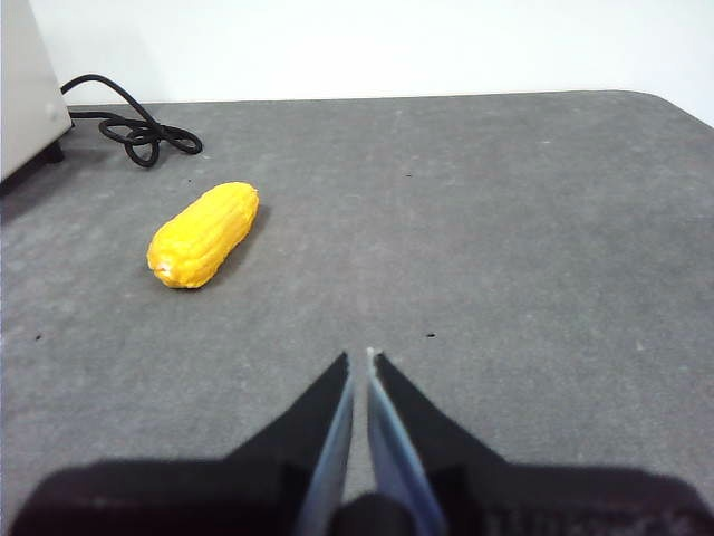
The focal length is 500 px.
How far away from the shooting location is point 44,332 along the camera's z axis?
1.054ft

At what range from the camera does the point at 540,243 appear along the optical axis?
1.300ft

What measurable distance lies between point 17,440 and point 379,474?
0.23 meters

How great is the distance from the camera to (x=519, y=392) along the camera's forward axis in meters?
0.27

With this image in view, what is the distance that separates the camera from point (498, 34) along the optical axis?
698 millimetres

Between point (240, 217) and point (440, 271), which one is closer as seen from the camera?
point (440, 271)

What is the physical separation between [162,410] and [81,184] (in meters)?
0.34

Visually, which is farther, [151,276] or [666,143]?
[666,143]

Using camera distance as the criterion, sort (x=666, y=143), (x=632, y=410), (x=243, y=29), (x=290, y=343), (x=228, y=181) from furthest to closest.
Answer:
1. (x=243, y=29)
2. (x=666, y=143)
3. (x=228, y=181)
4. (x=290, y=343)
5. (x=632, y=410)

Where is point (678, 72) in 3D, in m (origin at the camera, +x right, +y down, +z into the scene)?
(0.453, -0.281, 0.728)

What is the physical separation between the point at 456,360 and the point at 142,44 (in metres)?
0.65

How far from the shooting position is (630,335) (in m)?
0.31

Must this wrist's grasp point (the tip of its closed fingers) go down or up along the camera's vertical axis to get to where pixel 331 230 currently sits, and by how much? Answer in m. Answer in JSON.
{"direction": "up", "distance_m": 0.056}

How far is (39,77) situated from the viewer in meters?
0.51

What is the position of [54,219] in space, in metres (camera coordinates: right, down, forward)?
(-0.274, -0.041, 0.445)

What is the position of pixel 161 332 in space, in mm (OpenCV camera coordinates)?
(-130, 42, 320)

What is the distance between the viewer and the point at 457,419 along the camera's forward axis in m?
0.26

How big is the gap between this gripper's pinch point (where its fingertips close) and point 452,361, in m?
0.17

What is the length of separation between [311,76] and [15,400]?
0.58m

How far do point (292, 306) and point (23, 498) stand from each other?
0.17 meters

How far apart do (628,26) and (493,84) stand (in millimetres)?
190

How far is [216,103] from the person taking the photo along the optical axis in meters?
0.73

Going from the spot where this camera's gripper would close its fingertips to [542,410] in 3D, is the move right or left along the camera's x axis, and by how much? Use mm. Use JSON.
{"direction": "right", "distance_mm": 92}

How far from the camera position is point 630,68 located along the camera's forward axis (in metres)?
0.73

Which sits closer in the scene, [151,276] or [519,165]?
[151,276]

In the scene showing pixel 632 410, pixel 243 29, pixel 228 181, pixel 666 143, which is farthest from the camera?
pixel 243 29

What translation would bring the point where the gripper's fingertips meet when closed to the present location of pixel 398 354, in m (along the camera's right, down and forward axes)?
(0.020, 0.027, 0.166)
